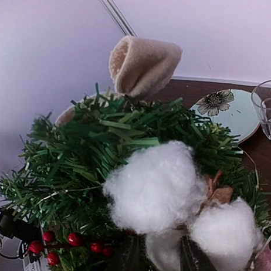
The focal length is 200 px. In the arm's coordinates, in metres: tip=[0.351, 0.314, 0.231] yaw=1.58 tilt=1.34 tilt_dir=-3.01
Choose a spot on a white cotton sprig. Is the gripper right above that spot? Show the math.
White cotton sprig: pixel (153, 185)
Spot straight below the gripper: (159, 246)
Offset right in the picture ≈ 0.018 m (as if seen from straight overhead; perspective puts the point's pixel left of the landing spot)
Offset up in the picture ≈ 0.010 m
Picture right, in the arm's axes = (cos(yaw), sin(yaw)) = (cos(1.58), sin(1.58)) = (-0.009, 1.000)
Picture up, in the arm's axes = (-sin(yaw), cos(yaw)) = (-1.000, -0.009)
Move = offset right * picture right + offset up * picture up = 0.018 * (-0.009, 1.000) + 0.010 * (-1.000, -0.009) = (-0.010, 0.018) m
Goal = tip + move = (0.351, 0.314) + (-0.010, 0.018) = (0.341, 0.332) m
Distance to move = sqrt((-0.010)^2 + 0.018^2) = 0.021 m
Lined up (within 0.02 m)? 0.021 >= 0.02, so no
